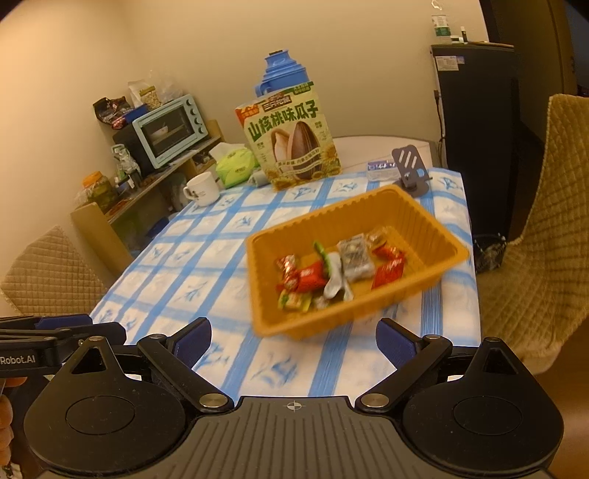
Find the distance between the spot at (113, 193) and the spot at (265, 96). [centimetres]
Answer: The spot at (113, 193) and the spot at (265, 96) sit about 105.9 cm from each other.
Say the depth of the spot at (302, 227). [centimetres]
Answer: Measured from the camera, the spot at (302, 227) is 46.1 cm away.
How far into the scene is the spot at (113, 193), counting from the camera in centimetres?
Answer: The camera is separated from the spot at (113, 193) by 116.8 cm.
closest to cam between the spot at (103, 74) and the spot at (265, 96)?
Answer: Comparing the spot at (103, 74) with the spot at (265, 96), the nearer to the camera is the spot at (265, 96).
